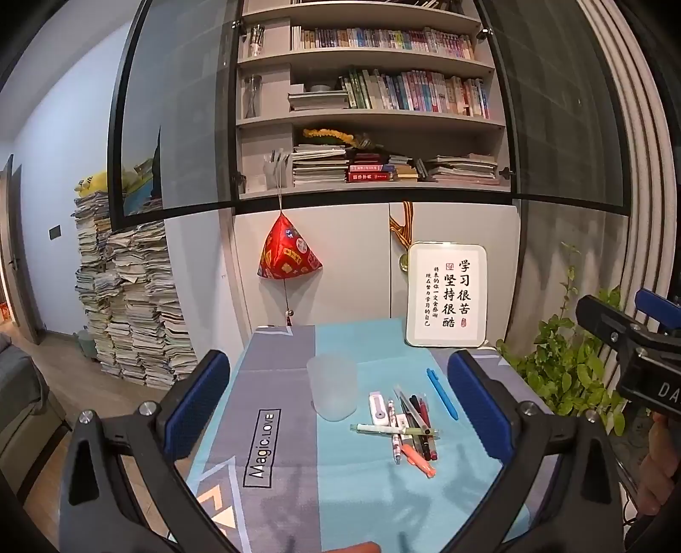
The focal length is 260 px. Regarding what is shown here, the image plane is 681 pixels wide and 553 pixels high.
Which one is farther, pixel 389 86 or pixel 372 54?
pixel 389 86

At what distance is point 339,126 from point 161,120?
669 millimetres

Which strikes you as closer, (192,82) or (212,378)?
(212,378)

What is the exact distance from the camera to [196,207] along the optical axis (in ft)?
1.860

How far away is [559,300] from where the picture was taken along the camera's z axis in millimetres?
706

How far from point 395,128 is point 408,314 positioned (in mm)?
792

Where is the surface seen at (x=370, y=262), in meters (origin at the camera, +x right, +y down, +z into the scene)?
(0.097, -0.050, 0.869)

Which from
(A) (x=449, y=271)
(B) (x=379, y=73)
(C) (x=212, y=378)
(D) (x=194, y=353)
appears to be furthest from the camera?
(D) (x=194, y=353)

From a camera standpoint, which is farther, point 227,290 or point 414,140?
point 414,140

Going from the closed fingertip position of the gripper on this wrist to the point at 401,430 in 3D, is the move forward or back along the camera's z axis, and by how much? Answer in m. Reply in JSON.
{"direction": "forward", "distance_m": 0.199}

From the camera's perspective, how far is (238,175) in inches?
31.52

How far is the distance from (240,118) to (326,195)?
1.425ft

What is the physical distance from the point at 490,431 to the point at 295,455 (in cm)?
33.8

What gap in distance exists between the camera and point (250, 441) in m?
0.329

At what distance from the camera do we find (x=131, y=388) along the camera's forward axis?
1019 millimetres

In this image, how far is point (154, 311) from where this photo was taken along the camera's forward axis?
945mm

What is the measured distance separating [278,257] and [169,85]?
0.742 meters

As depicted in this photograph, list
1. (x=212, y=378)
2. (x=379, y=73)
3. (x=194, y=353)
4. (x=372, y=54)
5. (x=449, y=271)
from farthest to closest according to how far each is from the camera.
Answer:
(x=194, y=353), (x=379, y=73), (x=372, y=54), (x=449, y=271), (x=212, y=378)

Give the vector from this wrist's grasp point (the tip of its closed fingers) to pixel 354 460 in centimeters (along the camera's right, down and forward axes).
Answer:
(1.7, 22.1, 16.9)

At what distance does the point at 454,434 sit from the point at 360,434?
0.483ft

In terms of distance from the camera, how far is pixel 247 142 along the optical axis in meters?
0.813

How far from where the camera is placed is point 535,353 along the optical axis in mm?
581

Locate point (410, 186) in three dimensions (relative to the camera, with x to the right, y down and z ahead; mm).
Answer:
(229, -304, 812)

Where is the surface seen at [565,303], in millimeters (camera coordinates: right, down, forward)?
(616, 70, 524)

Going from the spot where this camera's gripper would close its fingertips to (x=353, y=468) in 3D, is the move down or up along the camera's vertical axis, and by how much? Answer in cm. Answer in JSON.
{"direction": "down", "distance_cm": 22.5}

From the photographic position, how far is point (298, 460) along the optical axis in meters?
0.300

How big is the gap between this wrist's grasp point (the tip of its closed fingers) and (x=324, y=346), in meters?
0.491
